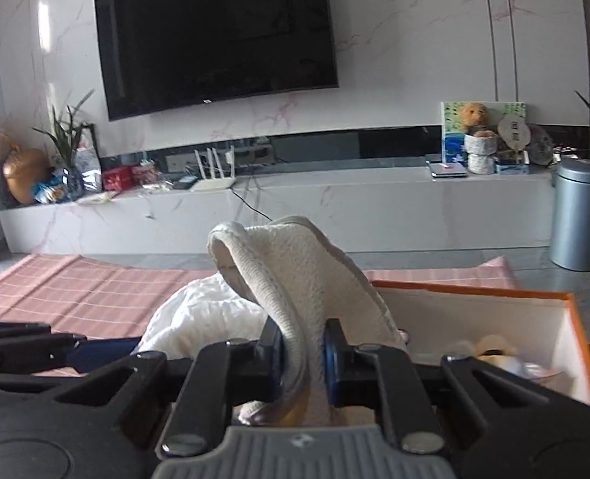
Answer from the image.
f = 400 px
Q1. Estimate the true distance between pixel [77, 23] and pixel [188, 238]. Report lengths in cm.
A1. 141.2

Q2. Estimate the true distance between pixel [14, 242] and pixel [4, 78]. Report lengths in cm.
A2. 111.4

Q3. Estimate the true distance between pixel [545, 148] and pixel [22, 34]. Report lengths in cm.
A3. 300.5

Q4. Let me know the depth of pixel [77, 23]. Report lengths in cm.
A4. 181.0

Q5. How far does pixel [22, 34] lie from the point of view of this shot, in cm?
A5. 190.7

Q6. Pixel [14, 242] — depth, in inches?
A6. 86.7

